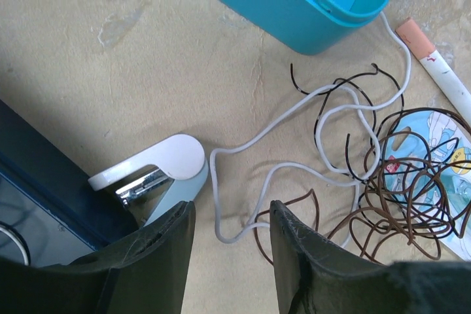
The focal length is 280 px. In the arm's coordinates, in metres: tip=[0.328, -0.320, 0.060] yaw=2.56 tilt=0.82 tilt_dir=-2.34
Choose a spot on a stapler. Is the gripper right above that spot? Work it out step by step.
Stapler: pixel (175, 155)
Going straight down, the gripper lands at: (221, 194)
Error right in the image ≈ -0.029 m
Error up in the image ≈ 0.026 m
Image right, in the arm's axes = (cos(yaw), sin(yaw)) = (cos(2.56), sin(2.56)) = (-0.836, 0.549)
Image up, in the arm's axes = (-sin(yaw), cos(yaw)) = (-0.549, -0.836)
Move = error right · image right + error up · image up = -0.029 · (-0.836, 0.549) + 0.026 · (-0.549, -0.836) = (0.010, -0.038) m
Target = tip + move = (0.328, -0.320) + (0.010, -0.038) = (0.338, -0.358) m
Length of the move = √(0.010² + (-0.038)²) = 0.039 m
Lined up (within 0.02 m)? 0.039 ≥ 0.02, so no
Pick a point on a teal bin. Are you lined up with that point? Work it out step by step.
Teal bin: pixel (308, 23)
Going straight down, the gripper lands at: (221, 194)
Error right in the image ≈ 0.044 m
Error up in the image ≈ 0.101 m
Image right, in the arm's axes = (cos(yaw), sin(yaw)) = (cos(2.56), sin(2.56)) = (-0.836, 0.549)
Image up, in the arm's axes = (-sin(yaw), cos(yaw)) = (-0.549, -0.836)
Move = error right · image right + error up · image up = 0.044 · (-0.836, 0.549) + 0.101 · (-0.549, -0.836) = (-0.092, -0.060) m
Target = tip + move = (0.328, -0.320) + (-0.092, -0.060) = (0.236, -0.380) m
Length of the move = √((-0.092)² + (-0.060)²) = 0.110 m
Lined up (within 0.02 m)? 0.110 ≥ 0.02, so no
